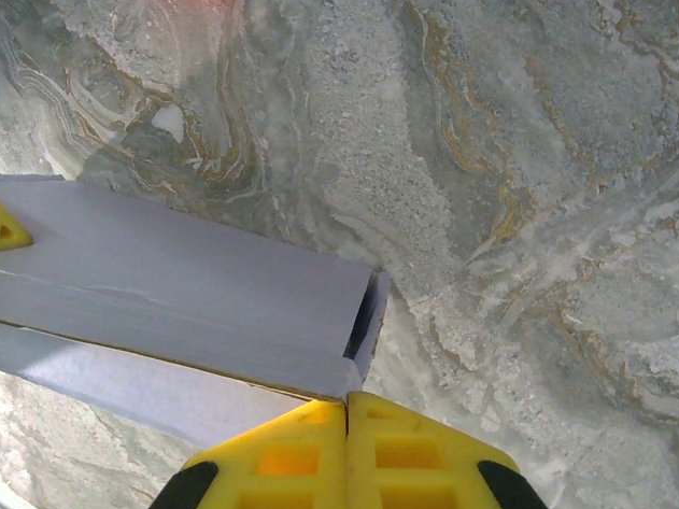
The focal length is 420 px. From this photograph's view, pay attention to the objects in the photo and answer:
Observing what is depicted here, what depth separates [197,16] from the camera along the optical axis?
232 millimetres

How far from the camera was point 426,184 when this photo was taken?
230 mm

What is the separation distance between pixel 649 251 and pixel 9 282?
0.914ft

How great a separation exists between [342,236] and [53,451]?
257 mm

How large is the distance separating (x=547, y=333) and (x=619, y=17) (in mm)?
165

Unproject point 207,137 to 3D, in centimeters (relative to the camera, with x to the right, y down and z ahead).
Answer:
(-7.6, -6.8, 24.2)

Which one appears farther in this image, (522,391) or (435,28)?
(522,391)

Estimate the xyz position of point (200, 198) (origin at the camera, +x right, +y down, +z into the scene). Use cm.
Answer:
(-8.2, -3.3, 24.9)

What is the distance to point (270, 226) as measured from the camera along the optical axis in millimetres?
246

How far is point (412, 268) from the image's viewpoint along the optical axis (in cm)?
23.8

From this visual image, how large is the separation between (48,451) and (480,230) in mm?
327

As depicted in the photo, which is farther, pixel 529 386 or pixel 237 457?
pixel 529 386

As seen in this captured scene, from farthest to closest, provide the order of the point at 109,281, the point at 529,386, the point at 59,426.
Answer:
the point at 59,426
the point at 529,386
the point at 109,281

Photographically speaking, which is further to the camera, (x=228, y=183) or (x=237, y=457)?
(x=228, y=183)

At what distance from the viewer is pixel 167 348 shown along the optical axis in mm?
107

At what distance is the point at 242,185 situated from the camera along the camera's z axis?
244 mm

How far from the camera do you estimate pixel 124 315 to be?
11.7cm

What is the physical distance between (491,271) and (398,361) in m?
0.074

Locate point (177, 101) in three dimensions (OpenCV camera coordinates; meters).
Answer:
(-0.093, -0.088, 0.241)

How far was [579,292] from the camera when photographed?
228 mm

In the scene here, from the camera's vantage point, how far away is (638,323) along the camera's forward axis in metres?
0.226

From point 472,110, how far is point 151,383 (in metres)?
0.196

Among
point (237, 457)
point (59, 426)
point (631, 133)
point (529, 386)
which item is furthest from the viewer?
point (59, 426)
